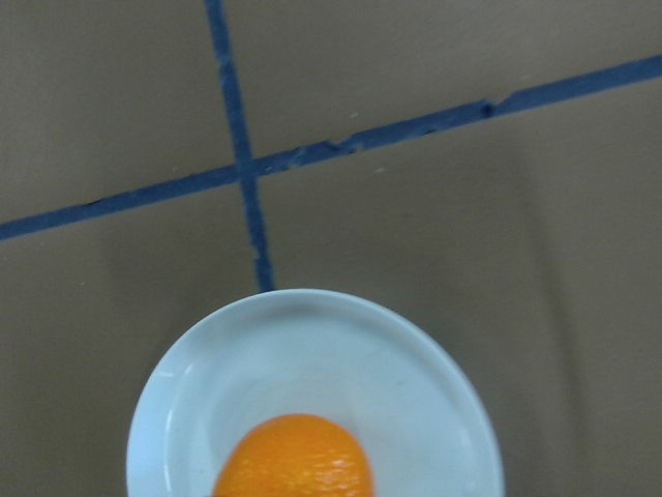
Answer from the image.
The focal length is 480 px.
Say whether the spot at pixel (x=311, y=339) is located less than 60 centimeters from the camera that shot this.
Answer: yes
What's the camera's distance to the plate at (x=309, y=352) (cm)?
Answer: I'd estimate 24.9 centimeters.
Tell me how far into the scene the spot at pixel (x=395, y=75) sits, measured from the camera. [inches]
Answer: It's 9.7 inches away.
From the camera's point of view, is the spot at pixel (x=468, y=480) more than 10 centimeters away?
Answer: yes
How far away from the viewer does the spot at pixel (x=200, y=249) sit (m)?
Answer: 0.266 meters from the camera.
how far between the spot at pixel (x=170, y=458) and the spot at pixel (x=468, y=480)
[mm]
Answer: Close to 159 millimeters.
